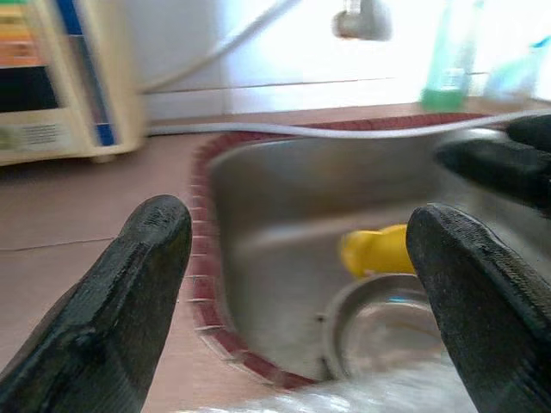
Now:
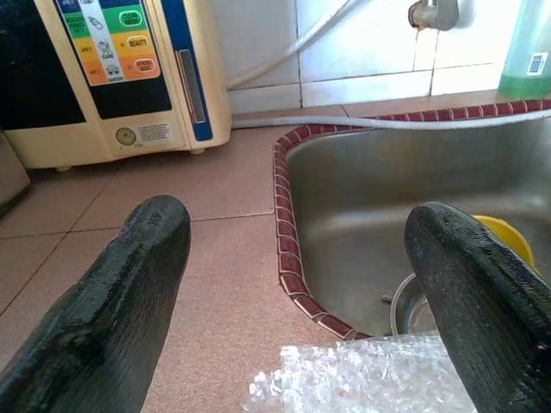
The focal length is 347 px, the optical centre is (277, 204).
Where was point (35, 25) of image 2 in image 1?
out of view
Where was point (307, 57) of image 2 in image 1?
[232, 61]
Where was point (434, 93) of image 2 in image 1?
[361, 104]
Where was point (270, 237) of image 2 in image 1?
hidden
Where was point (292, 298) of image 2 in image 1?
[202, 334]
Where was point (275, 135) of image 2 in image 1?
[197, 143]
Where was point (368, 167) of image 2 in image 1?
[298, 177]
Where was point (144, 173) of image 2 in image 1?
[31, 185]
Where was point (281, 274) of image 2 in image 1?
[190, 304]
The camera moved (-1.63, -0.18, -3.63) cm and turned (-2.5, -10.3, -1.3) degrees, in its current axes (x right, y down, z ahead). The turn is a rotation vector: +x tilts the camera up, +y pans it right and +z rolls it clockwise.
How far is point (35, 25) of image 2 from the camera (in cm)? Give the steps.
Match in image 1: out of view, so can't triangulate
Depth by eye ≈ 29.3 cm
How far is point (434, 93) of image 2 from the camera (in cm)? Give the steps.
Match in image 1: (361, 104)
Lens distortion: small
Corrected for the turn = (361, 104) rotated by (2.5, 10.3, 1.3) degrees = (435, 83)
Shift in y = 83 − 93 = -10 px
Pixels from centre = 83 − 204 = -121 px
Depth = (focal length × move down − pixels from centre × move ahead) / shift = (347 × (-0.18) − (-121) × (-3.63)) / (-10) = (-62.46 − 439.23) / (-10) = -501.69 / (-10) = 50.2 cm
